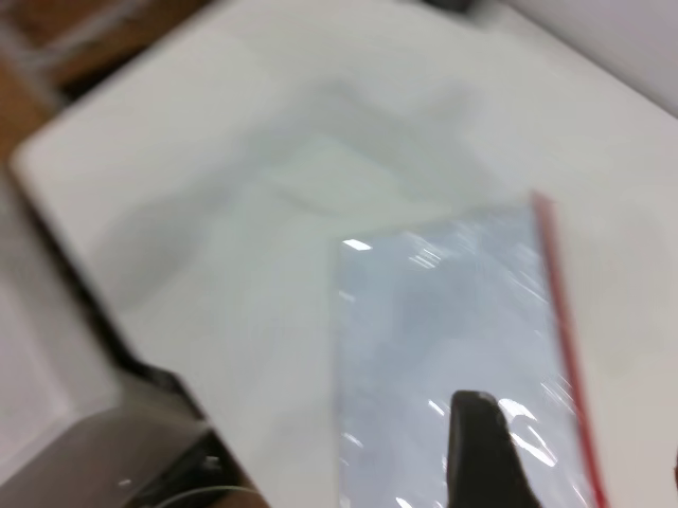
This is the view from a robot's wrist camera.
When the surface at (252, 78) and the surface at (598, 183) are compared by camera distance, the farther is the surface at (252, 78).
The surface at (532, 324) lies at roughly 62 cm from the camera.
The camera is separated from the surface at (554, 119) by 71 cm.
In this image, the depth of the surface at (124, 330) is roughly 74 cm.
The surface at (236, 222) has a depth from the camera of 76 cm.
